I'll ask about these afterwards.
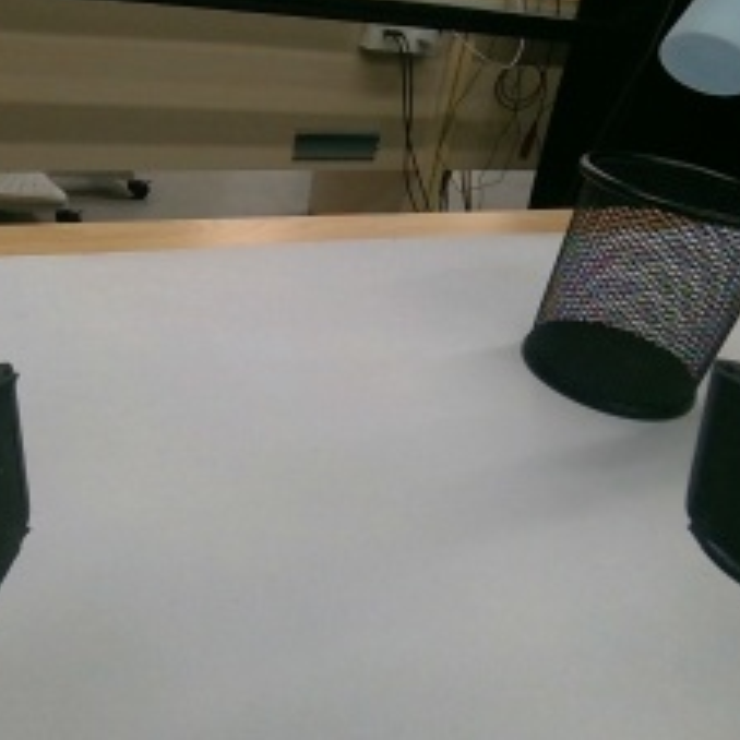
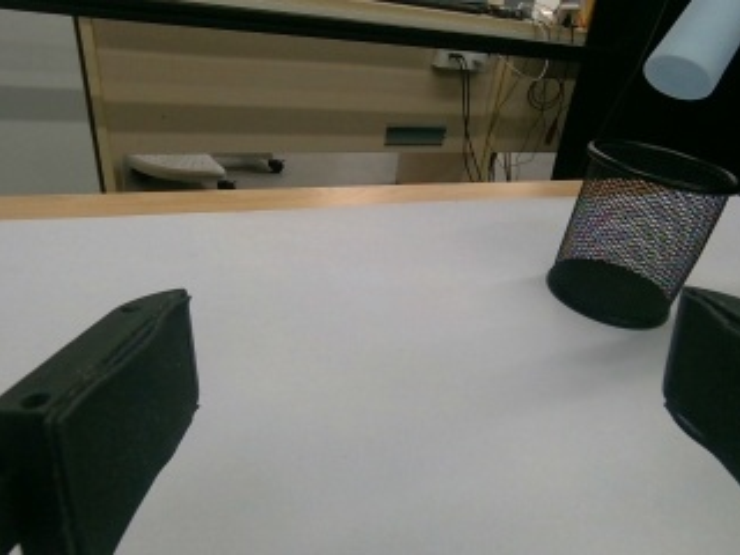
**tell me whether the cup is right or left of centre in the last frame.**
right

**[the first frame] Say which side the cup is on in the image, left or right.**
right

